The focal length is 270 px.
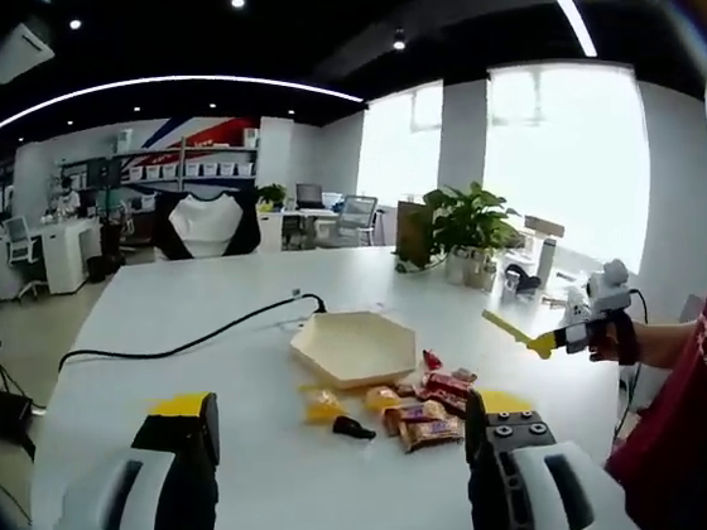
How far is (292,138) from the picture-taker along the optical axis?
477.4 centimetres

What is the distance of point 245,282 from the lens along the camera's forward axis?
0.708m

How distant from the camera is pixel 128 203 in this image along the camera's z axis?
3.282m

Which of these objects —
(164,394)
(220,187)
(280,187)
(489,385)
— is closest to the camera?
(164,394)

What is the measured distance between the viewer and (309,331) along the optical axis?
44.9 centimetres

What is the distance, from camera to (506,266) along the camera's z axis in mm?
944

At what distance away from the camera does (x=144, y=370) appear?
0.939 ft

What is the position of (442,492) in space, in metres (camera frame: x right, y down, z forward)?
(0.094, 0.228, 0.183)

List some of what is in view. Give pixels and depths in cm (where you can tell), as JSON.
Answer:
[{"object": "hex container", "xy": [354, 347], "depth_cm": 44.6}, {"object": "table", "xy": [249, 507]}]

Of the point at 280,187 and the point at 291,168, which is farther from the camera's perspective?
the point at 291,168

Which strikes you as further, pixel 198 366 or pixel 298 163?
pixel 298 163

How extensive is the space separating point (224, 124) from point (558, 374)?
5.460m

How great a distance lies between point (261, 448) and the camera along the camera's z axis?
0.224 meters

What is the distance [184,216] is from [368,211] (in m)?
2.197

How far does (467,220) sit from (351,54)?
9.817ft

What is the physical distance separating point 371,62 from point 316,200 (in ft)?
6.672

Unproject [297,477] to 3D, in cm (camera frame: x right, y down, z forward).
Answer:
(-5.4, 20.9, 19.5)

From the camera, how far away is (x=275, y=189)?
3.031 meters
